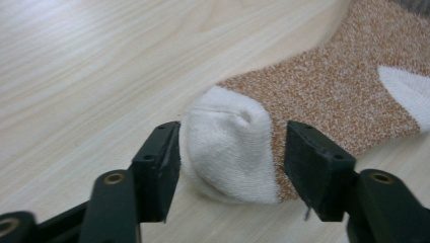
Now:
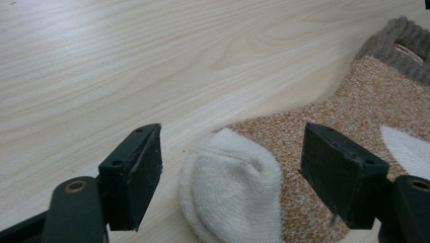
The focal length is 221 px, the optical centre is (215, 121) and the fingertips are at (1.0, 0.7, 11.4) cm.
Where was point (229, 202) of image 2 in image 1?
[222, 155]
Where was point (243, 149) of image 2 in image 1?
[232, 103]
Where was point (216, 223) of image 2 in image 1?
[212, 175]
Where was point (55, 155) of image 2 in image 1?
[57, 132]
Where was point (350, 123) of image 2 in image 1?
[345, 66]
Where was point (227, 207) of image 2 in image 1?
[221, 159]
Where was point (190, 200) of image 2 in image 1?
[186, 158]
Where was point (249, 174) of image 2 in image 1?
[240, 126]
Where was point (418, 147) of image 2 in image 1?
[418, 83]
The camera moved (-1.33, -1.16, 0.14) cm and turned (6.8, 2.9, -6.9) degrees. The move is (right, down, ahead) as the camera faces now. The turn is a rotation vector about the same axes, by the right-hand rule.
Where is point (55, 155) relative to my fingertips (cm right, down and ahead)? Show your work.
In image 1: (57, 132)
Lens distortion: small
Corrected for the turn = (57, 132) rotated by (-6.8, -2.9, 6.9) degrees = (36, 139)
Parallax in x = 36 - 55 = -19 px
Pixels from centre = 36 - 215 = -179 px
Depth = (focal length · move right - pixels from centre · move ahead) / parallax = (221 · (-1.33) - (-179) · 0.14) / (-19) = (-293.93 - (-25.06)) / (-19) = -268.87 / (-19) = 14.2 cm
Right of the camera = (x - centre x) · depth / focal length = (55 - 215) · 14.2 / 221 = -10.3 cm
Down from the camera = (y - centre y) · depth / focal length = (155 - 121) · 14.2 / 221 = 2.2 cm
From the fingertips = (right, down, depth) - fingertips = (-10.3, 2.2, 14.2) - (1.0, 0.7, 11.4) = (-11.3, 1.5, 2.8) cm
Is that point where the fingertips would close? no
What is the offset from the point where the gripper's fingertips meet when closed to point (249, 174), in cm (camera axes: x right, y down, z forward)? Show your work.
In image 1: (240, 126)
Lens distortion: small
Corrected for the turn = (240, 126) rotated by (-6.8, -2.9, 6.9) degrees = (227, 155)
Parallax in x = 227 - 249 = -22 px
Pixels from centre = 227 - 215 = 12 px
Depth = (focal length · move right - pixels from centre · move ahead) / parallax = (221 · (-1.33) - 12 · 0.14) / (-22) = (-293.93 - 1.68) / (-22) = -295.61 / (-22) = 13.4 cm
Right of the camera = (x - centre x) · depth / focal length = (249 - 215) · 13.4 / 221 = 2.1 cm
Down from the camera = (y - centre y) · depth / focal length = (174 - 121) · 13.4 / 221 = 3.2 cm
From the fingertips = (right, down, depth) - fingertips = (2.1, 3.2, 13.4) - (1.0, 0.7, 11.4) = (1.1, 2.5, 2.0) cm
Is that point where the fingertips would close? no
